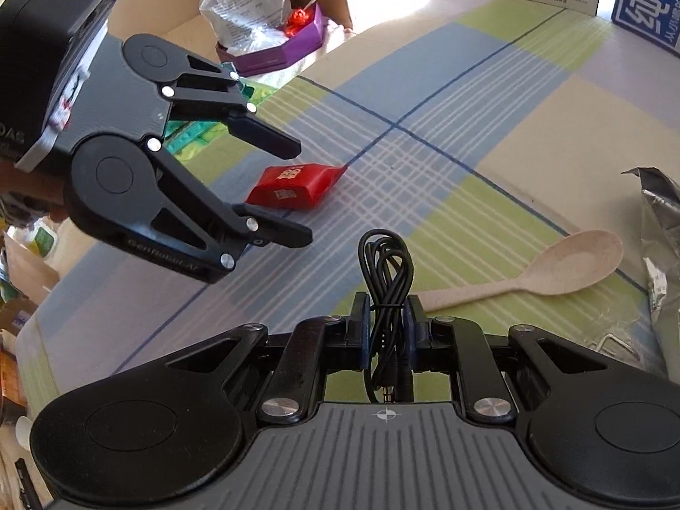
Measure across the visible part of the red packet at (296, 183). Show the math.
Real size ≈ 2.9 cm
Edges: (296, 164), (296, 211)
Size in the image = 211 - 164 = 47 px
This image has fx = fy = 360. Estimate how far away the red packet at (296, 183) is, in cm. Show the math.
Distance = focal length * real size / size in the image = 360 * 2.9 / 47 = 22.2 cm
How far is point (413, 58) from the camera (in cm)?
31.7
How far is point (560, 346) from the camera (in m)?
0.076
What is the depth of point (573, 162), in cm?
23.3
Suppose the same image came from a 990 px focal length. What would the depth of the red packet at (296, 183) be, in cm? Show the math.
Distance = focal length * real size / size in the image = 990 * 2.9 / 47 = 61.1 cm
